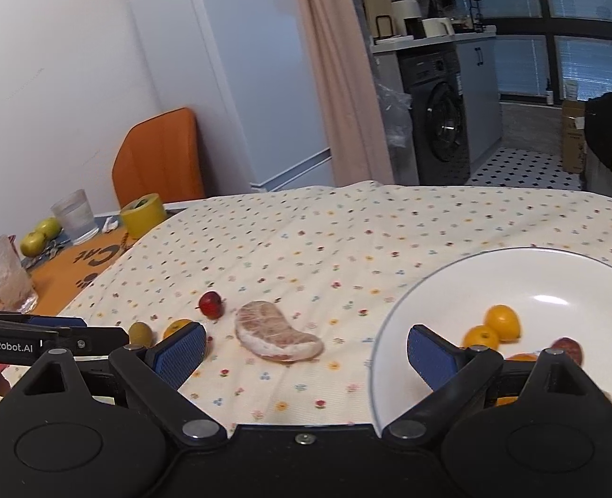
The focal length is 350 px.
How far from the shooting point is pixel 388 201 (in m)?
0.431

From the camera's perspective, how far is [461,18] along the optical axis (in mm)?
1946

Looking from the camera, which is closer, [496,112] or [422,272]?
[422,272]

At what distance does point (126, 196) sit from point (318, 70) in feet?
2.793

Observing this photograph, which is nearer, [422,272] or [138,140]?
[422,272]

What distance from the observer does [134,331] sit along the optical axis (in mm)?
302

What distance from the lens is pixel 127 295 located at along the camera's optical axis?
39.6 centimetres

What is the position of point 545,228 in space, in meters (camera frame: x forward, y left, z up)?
(0.297, -0.243, 0.020)

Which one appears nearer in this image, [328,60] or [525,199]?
[525,199]

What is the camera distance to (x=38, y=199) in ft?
3.350

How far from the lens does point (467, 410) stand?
0.065 m

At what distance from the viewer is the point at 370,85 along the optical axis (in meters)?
1.161

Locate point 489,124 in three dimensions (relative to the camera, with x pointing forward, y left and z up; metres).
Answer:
(2.082, -1.268, 0.852)

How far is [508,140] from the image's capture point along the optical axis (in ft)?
7.421

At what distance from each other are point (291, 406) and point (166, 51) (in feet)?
4.021

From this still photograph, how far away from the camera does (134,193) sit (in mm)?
1225

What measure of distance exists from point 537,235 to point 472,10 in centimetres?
252.0

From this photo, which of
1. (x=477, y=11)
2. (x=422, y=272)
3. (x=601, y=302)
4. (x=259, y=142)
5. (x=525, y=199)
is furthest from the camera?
(x=477, y=11)

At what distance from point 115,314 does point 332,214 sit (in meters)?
0.295

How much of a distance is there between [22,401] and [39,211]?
1.369 m

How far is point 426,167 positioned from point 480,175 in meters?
0.659

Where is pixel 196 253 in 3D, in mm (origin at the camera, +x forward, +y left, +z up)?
(448, 144, -6)

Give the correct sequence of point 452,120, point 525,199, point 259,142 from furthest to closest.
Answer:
point 452,120, point 259,142, point 525,199
